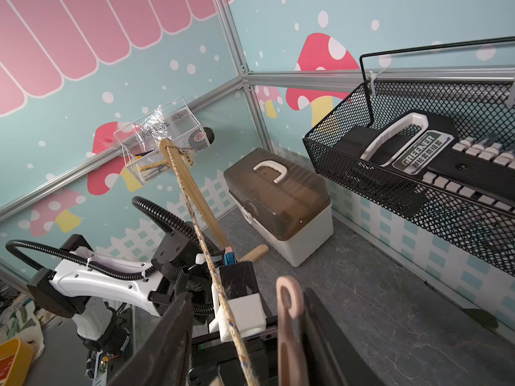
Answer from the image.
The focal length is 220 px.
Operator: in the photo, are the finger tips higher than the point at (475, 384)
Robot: Yes.
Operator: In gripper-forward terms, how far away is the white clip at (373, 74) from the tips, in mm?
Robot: 339 mm.
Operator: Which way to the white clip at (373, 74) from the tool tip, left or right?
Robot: Right.
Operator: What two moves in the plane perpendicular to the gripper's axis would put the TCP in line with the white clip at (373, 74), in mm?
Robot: 210 mm right, 80 mm up.
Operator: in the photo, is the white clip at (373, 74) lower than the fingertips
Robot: No.
